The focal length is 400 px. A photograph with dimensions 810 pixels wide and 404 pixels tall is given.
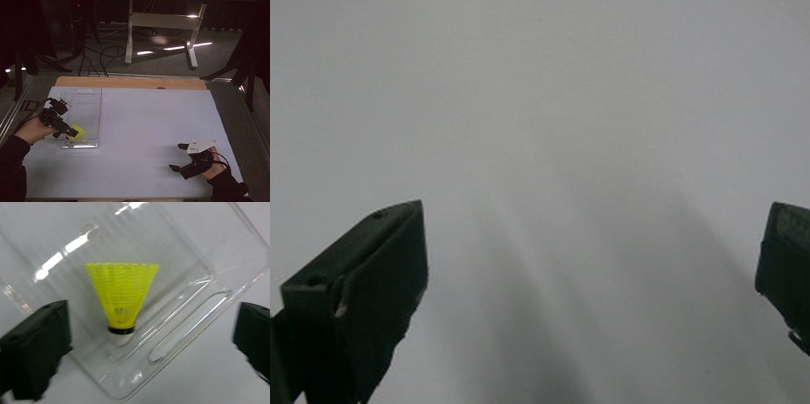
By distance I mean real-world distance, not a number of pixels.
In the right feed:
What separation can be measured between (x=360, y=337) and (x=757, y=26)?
0.276 m

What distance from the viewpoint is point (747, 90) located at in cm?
21.6

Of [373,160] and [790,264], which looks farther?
[373,160]

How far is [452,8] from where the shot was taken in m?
0.263

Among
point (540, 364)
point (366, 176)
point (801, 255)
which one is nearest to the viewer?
point (801, 255)

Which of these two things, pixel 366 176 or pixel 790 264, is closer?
pixel 790 264

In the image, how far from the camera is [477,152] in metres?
0.202

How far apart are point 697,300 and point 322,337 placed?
138 millimetres

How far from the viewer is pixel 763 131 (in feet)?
0.662

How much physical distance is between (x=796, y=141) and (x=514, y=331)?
0.167 m

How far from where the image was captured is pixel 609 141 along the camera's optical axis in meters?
0.202

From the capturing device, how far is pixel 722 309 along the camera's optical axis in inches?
6.18

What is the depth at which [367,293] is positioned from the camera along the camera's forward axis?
0.230ft

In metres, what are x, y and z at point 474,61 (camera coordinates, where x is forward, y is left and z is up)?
(0.236, 0.039, 0.083)

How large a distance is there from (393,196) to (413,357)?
0.247 feet

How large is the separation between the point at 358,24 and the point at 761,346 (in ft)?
0.935

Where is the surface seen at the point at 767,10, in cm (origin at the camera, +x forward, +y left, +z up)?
(25.1, -14.7, 12.4)

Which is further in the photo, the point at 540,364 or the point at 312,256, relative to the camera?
the point at 312,256

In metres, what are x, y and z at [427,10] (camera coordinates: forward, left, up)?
(0.263, 0.073, 0.127)

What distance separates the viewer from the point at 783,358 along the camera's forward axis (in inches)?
5.77

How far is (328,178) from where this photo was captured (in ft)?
0.647

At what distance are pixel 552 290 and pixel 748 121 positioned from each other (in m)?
0.137

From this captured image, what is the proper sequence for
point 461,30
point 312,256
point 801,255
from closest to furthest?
1. point 801,255
2. point 312,256
3. point 461,30
